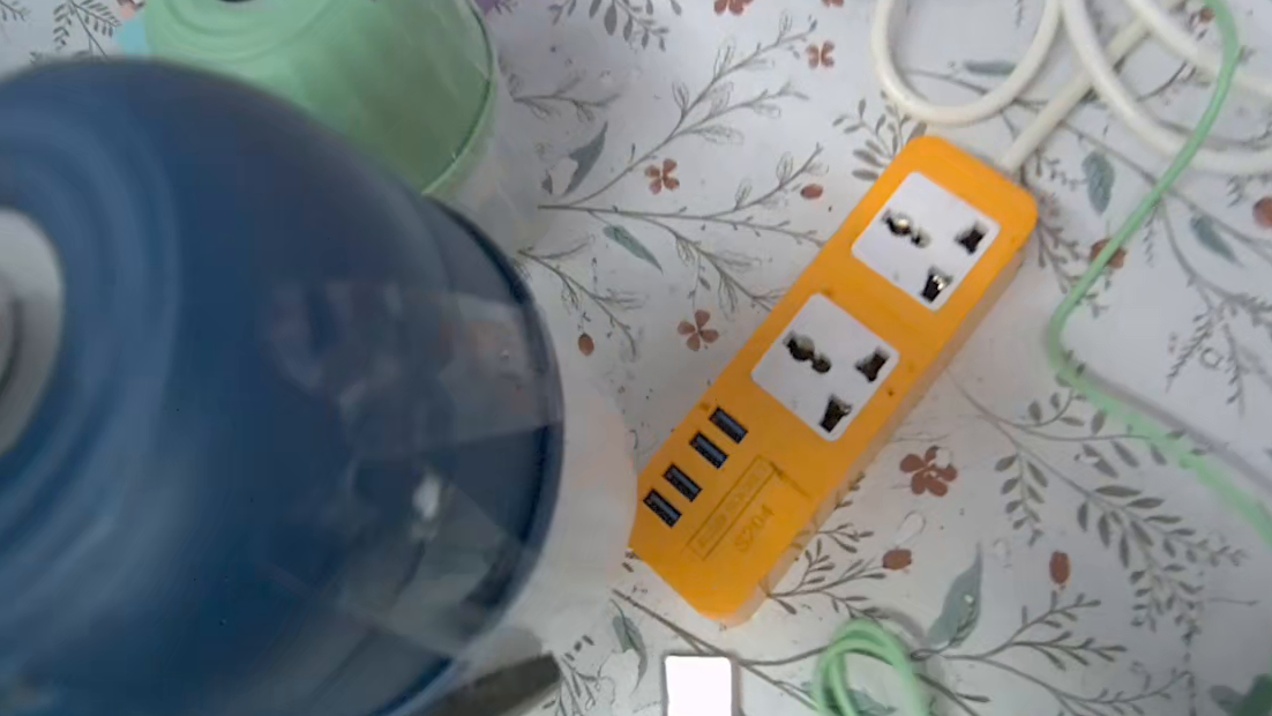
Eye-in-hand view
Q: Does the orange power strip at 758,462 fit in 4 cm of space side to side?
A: no
